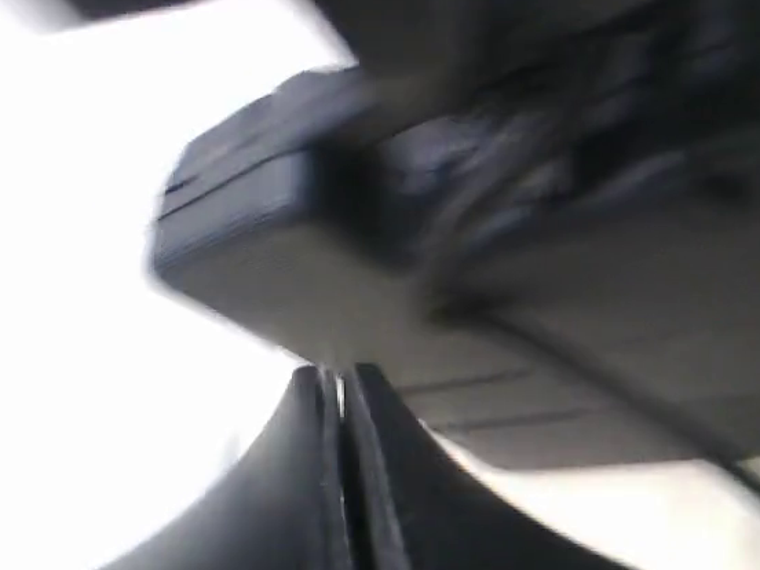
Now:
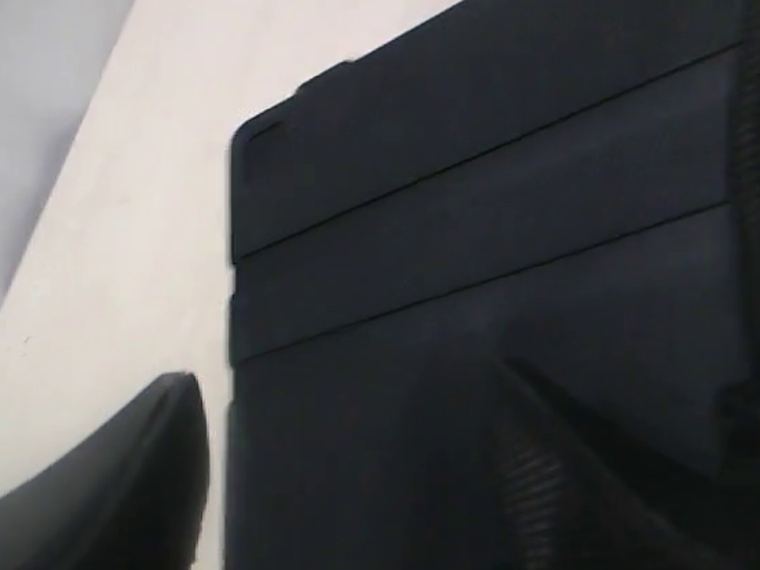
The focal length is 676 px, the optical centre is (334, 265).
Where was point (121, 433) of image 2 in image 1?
on the gripper
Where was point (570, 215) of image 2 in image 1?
out of view
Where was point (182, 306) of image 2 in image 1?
out of view
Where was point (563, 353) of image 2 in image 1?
out of view
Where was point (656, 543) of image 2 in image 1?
on the gripper
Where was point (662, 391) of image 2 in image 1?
out of view
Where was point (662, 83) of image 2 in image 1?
out of view
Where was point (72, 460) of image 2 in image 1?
on the gripper
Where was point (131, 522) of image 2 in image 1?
on the gripper
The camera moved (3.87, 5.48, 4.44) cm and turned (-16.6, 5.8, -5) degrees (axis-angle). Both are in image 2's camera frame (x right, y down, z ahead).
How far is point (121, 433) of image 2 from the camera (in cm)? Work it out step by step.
Same point in image 1: it moves with the camera, so can't triangulate
Depth ≈ 9.2 cm
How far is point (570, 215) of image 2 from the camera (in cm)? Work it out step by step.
Same point in image 1: out of view, so can't triangulate
Depth ≈ 17.6 cm
